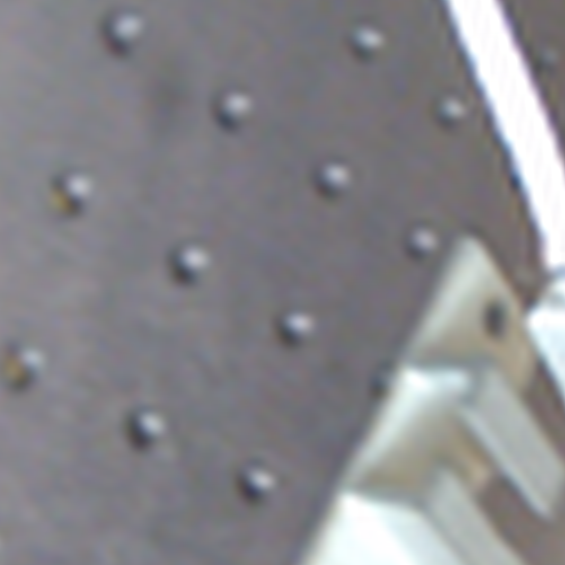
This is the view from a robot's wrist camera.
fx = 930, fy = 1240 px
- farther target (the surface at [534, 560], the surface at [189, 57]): surface at [534, 560]
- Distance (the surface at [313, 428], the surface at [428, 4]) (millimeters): 77
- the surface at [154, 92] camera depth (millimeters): 172
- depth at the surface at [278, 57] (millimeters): 185
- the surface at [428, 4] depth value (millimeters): 205
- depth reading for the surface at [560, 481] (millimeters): 184
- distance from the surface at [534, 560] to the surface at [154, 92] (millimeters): 123
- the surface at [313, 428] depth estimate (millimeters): 186
